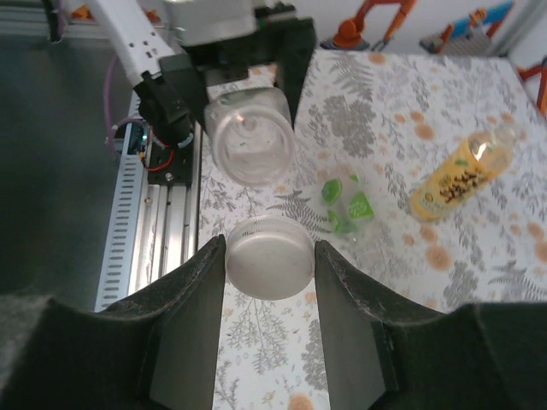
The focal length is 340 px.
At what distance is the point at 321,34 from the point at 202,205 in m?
0.525

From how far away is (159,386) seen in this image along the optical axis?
0.222 ft

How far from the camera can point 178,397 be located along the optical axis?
0.079m

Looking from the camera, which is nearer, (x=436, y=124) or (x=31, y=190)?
(x=31, y=190)

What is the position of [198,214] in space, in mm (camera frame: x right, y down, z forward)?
(-121, 18, 535)

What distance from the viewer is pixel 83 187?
21.03 inches

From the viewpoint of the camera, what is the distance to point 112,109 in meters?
0.614

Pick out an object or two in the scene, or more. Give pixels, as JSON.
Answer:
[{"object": "squat clear green-marked bottle", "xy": [346, 203]}]

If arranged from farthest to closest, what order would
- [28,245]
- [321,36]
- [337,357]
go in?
[321,36] → [28,245] → [337,357]

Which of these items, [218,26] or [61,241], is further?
[61,241]

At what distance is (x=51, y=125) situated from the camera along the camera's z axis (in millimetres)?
583

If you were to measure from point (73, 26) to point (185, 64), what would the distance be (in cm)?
66.7

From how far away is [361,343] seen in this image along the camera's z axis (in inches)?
2.81

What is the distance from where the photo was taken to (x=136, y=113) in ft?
2.007

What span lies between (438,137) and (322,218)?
1.010 feet

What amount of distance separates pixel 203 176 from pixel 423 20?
2.079 feet

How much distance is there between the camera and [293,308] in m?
0.477

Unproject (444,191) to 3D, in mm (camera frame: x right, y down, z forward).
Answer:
(243, -17, 481)
